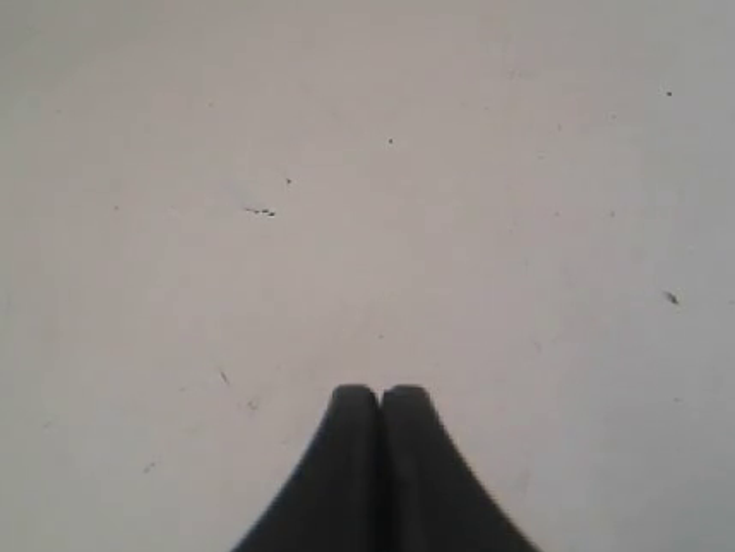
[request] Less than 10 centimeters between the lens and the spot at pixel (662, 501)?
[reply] no
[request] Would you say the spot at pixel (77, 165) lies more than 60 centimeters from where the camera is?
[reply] no
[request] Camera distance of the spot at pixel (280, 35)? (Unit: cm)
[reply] approximately 37.2 centimeters
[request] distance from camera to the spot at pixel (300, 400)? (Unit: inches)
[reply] approximately 10.1 inches
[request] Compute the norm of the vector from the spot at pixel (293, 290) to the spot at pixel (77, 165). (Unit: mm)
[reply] approximately 136 millimeters
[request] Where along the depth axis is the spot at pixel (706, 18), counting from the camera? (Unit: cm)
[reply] approximately 29.9 centimeters
